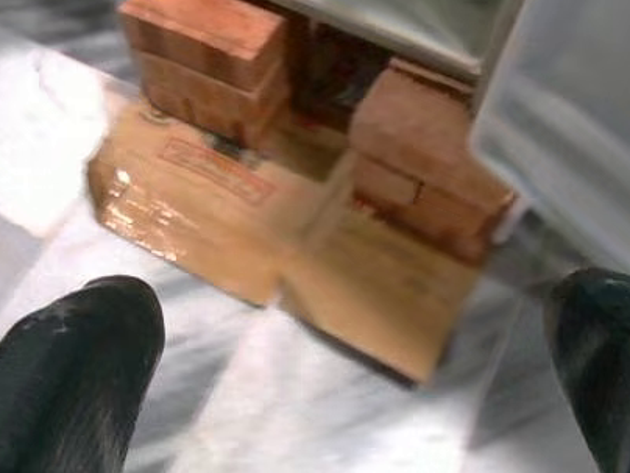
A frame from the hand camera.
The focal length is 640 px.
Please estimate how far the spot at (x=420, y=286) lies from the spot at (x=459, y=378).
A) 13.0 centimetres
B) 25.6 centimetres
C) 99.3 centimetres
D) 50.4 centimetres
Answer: A
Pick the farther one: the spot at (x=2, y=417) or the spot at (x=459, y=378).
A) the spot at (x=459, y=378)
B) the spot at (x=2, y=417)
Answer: A
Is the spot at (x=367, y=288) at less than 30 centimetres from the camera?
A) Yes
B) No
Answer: B
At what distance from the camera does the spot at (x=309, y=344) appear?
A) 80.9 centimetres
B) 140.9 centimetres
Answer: A
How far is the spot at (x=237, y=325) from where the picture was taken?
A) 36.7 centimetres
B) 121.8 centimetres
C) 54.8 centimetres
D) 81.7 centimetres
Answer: D
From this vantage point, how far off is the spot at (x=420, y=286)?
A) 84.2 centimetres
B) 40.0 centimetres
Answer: A
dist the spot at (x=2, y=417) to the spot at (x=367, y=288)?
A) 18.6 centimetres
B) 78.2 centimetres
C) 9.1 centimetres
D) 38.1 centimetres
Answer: B
